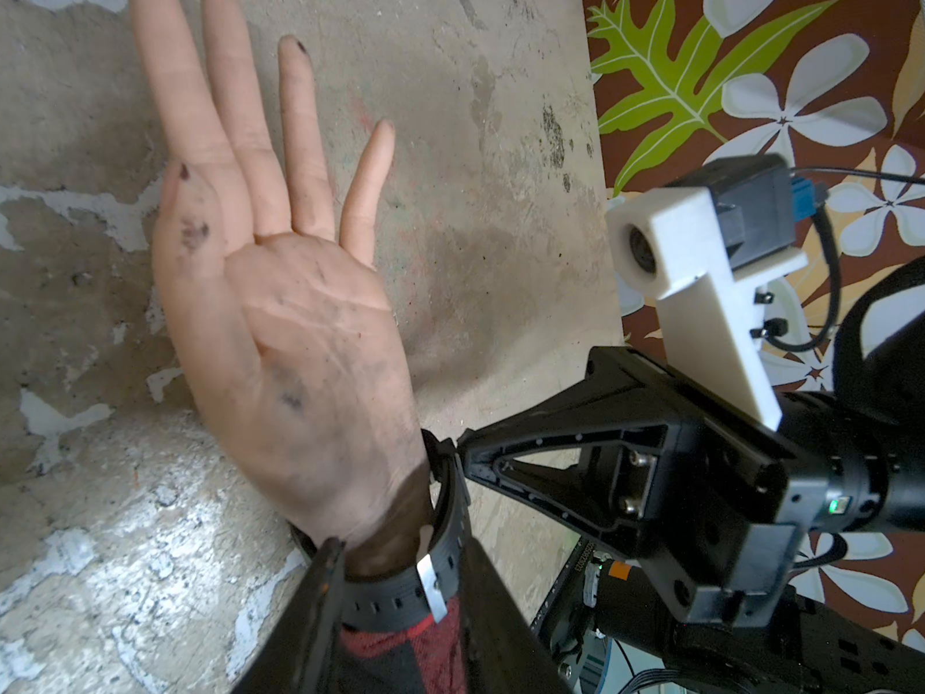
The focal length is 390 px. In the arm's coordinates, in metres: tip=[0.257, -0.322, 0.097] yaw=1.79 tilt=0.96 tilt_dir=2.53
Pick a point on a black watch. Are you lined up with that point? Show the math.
Black watch: at (392, 603)
Where the gripper would land if lowered vertically: (247, 497)
Error right in the picture ≈ 0.026 m
Error up in the picture ≈ -0.028 m
Picture right, in the arm's axes = (cos(yaw), sin(yaw)) = (cos(1.79), sin(1.79)) = (-0.217, 0.976)
Picture up, in the arm's axes = (-sin(yaw), cos(yaw)) = (-0.976, -0.217)
Move = error right * picture right + error up * picture up = 0.026 * (-0.217, 0.976) + (-0.028) * (-0.976, -0.217) = (0.022, 0.031) m
New position = tip + move = (0.257, -0.322) + (0.022, 0.031) = (0.279, -0.291) m
Length of the move = sqrt(0.022^2 + 0.031^2) = 0.038 m
Lined up (within 0.02 m)? 0.038 >= 0.02, so no
